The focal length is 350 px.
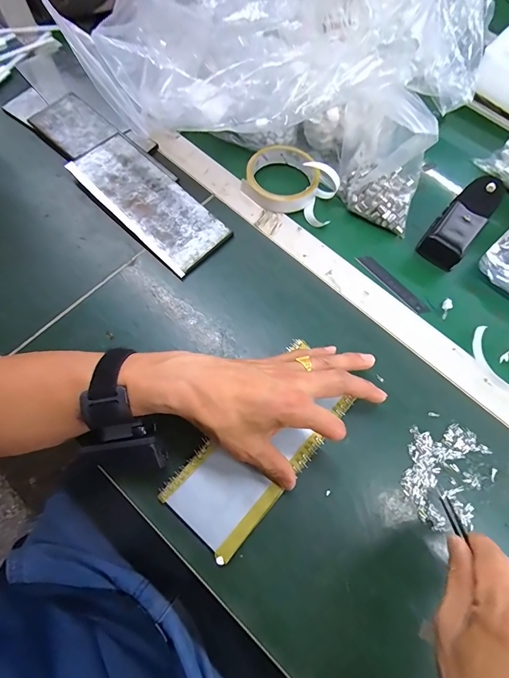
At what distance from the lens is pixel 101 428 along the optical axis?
0.924 feet

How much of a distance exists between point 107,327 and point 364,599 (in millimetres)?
348

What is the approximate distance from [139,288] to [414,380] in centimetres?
31.3

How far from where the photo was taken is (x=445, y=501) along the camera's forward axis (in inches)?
12.80

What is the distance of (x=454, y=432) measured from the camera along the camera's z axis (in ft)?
1.143

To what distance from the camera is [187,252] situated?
0.400 meters

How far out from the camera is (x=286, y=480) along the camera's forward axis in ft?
0.996

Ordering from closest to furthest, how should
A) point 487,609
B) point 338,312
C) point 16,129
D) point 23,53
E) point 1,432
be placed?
point 487,609
point 1,432
point 338,312
point 16,129
point 23,53

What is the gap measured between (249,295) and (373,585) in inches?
11.71

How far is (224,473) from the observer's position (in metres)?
0.319

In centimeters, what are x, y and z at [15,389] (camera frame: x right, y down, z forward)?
(-18.1, 3.8, 26.4)

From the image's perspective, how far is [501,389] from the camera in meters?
0.365

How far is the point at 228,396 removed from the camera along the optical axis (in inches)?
10.44

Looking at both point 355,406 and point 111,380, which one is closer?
point 111,380

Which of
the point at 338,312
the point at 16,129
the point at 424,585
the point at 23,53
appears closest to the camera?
the point at 424,585

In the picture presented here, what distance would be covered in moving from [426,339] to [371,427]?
0.122m

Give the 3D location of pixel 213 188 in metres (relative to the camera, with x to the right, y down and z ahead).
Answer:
(-0.052, -0.190, 0.442)

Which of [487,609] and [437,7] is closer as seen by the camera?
[487,609]

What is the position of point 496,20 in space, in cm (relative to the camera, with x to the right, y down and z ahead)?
(38.0, -50.0, 54.7)

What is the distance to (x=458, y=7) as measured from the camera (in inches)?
11.08

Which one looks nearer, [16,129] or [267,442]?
[267,442]

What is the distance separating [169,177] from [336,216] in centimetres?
21.3

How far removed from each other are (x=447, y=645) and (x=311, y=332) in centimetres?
27.3
